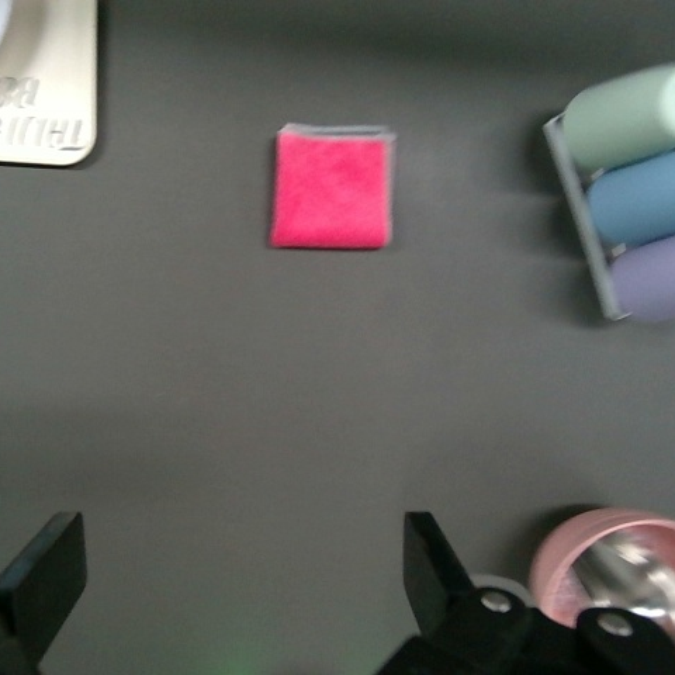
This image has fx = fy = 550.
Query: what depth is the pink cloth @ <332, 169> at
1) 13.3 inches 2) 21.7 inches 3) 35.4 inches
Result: 2)
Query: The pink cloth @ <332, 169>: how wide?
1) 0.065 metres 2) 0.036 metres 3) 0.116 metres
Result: 3)
